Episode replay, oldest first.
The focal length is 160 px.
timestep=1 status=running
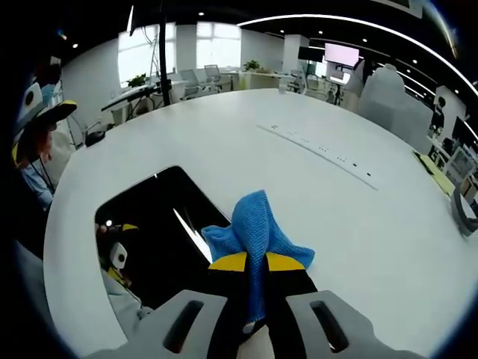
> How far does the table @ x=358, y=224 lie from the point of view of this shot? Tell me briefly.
The table @ x=358, y=224 appears at a camera distance of 15.6cm.
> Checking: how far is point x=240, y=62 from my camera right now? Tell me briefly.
The estimated depth of point x=240, y=62 from the camera is 410.3cm.
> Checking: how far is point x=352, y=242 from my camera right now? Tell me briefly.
The camera depth at point x=352, y=242 is 13.9cm.
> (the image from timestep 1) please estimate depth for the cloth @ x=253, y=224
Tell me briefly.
The depth of the cloth @ x=253, y=224 is 11.8cm.
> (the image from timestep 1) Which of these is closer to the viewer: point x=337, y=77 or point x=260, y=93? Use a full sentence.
Between point x=337, y=77 and point x=260, y=93, the one more in the foreground is point x=260, y=93.
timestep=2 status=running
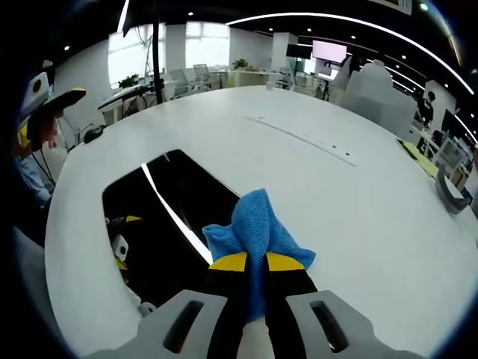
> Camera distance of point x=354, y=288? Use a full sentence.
From the look of it, point x=354, y=288 is 10.1cm from the camera.
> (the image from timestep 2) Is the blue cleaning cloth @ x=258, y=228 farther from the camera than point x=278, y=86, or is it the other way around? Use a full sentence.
Of the blue cleaning cloth @ x=258, y=228 and point x=278, y=86, the more distant from the viewpoint is point x=278, y=86.
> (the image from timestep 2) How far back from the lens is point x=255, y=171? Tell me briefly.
The z-distance from the camera to point x=255, y=171 is 22.3cm.
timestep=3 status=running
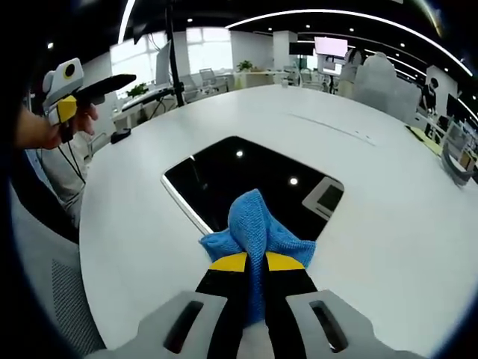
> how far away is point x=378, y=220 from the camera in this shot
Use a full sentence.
From the look of it, point x=378, y=220 is 14.1cm from the camera.
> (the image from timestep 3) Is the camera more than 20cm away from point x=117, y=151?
Yes.
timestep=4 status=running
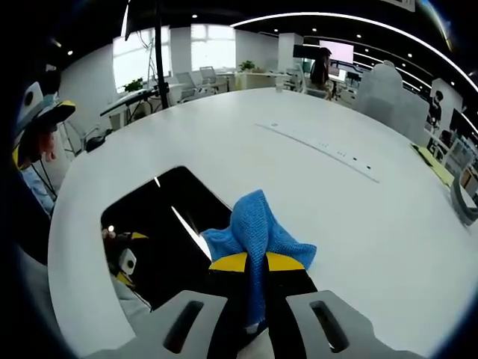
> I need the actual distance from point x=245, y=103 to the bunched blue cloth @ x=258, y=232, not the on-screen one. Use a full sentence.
Point x=245, y=103 and the bunched blue cloth @ x=258, y=232 sit about 54.8cm from each other.
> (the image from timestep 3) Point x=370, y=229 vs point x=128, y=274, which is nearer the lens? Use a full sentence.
Of point x=128, y=274 and point x=370, y=229, the one nearer the lens is point x=128, y=274.
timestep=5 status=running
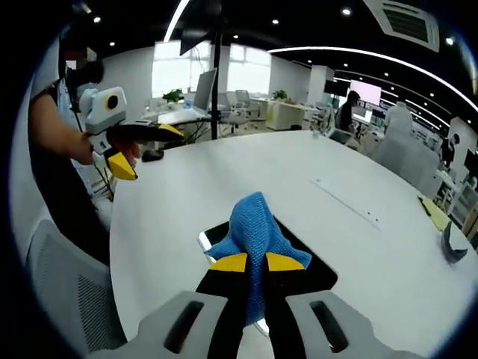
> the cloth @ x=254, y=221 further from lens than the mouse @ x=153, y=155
No.
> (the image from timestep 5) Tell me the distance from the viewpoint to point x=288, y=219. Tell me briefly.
From the lens, point x=288, y=219 is about 33.3cm away.
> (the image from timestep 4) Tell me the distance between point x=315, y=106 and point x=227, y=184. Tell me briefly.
A string stretched from point x=315, y=106 to point x=227, y=184 would measure 56.0cm.
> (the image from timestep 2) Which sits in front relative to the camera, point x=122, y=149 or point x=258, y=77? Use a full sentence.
Between point x=122, y=149 and point x=258, y=77, the one more in the foreground is point x=122, y=149.
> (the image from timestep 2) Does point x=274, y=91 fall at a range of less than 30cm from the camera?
No.
